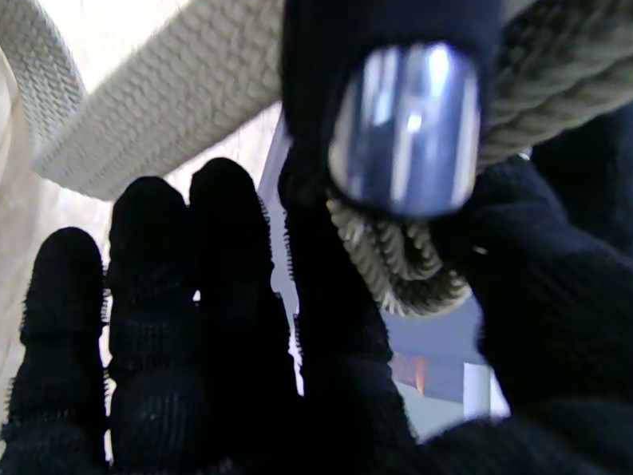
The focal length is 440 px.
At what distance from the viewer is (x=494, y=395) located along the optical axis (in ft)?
1.20

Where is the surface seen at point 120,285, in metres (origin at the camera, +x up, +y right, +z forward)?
(-0.010, -0.041, 0.087)

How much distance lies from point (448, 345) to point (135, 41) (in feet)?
1.12

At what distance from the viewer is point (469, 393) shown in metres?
0.37

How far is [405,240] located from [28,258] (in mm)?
207

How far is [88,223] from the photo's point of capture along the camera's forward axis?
0.833ft

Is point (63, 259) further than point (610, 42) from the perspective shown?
Yes

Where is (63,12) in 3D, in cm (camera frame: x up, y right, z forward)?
(12.5, -14.0, 21.9)

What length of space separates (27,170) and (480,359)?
355 mm

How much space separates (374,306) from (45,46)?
0.17m

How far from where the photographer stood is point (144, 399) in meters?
0.08

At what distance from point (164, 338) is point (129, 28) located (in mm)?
271

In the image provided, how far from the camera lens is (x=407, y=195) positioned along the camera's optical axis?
5.7 centimetres

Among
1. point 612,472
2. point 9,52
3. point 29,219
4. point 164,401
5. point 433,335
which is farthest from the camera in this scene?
point 433,335

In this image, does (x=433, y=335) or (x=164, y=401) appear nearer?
(x=164, y=401)

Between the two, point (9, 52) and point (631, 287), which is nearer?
point (631, 287)

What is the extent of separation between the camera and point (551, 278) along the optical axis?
0.220ft

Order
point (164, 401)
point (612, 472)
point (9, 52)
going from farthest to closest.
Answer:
point (9, 52)
point (164, 401)
point (612, 472)

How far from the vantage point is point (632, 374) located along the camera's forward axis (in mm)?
59

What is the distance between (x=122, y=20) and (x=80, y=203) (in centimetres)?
12.7

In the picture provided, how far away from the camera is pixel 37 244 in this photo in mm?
215

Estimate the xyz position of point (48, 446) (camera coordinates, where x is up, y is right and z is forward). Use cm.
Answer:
(-3.9, -5.0, 7.4)

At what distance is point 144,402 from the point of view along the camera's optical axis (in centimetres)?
7.7
